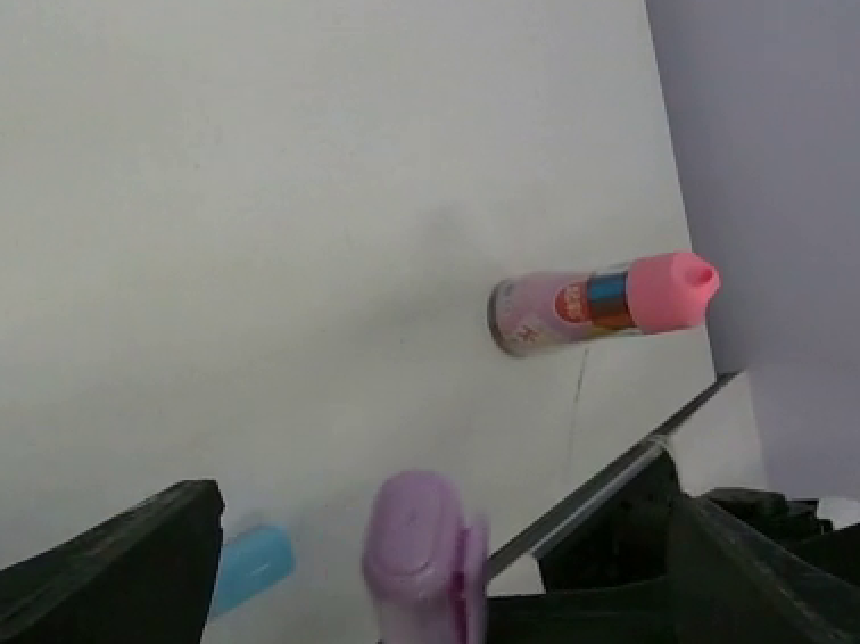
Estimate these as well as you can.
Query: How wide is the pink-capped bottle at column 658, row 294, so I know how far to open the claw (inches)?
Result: Roughly 1.4 inches.
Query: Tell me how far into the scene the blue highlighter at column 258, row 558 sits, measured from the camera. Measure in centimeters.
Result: Roughly 36.9 centimeters from the viewpoint.
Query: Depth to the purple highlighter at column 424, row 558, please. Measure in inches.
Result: I'd say 5.4 inches.
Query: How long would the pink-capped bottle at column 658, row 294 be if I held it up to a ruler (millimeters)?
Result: Roughly 134 millimeters at its longest.
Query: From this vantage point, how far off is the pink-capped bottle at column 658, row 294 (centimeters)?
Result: About 46.4 centimeters.
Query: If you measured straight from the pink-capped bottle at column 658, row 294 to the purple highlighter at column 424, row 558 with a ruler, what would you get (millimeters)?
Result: About 352 millimeters, straight-line.
